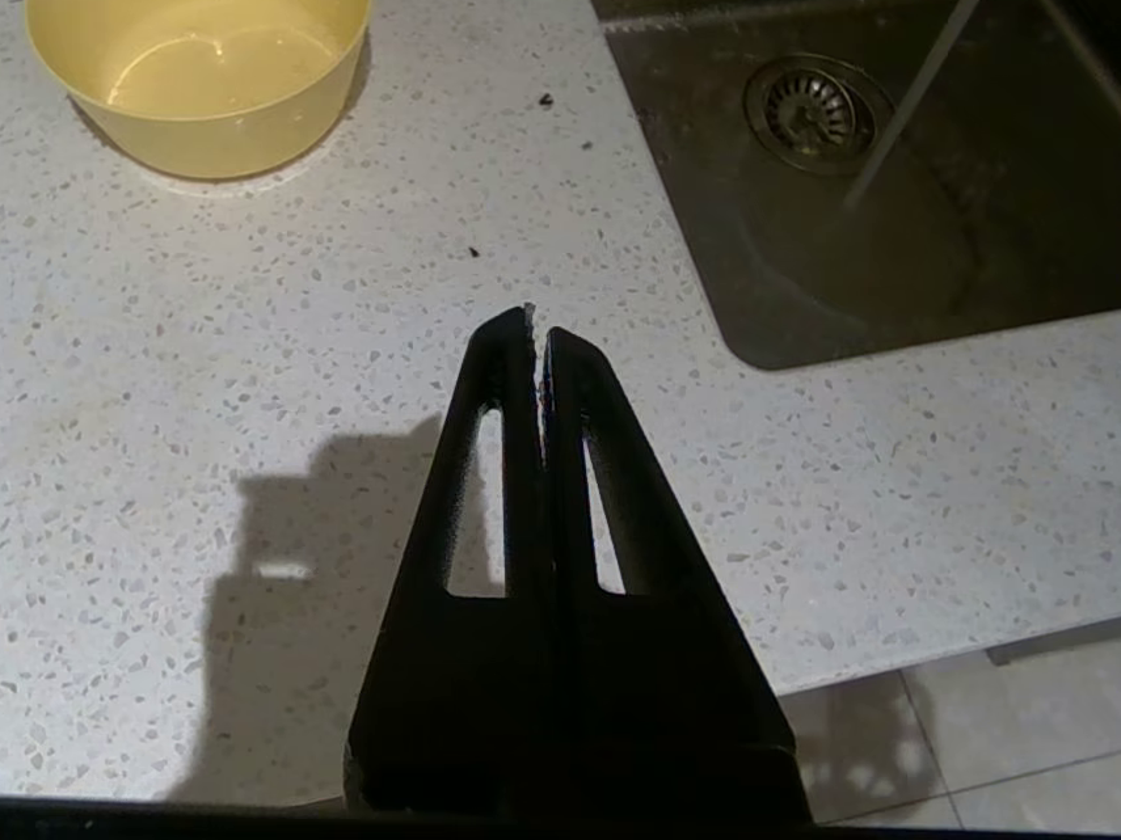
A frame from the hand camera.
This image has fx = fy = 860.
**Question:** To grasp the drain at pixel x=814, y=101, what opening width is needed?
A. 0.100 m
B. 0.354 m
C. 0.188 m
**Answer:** A

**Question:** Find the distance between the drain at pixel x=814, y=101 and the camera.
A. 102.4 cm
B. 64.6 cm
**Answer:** B

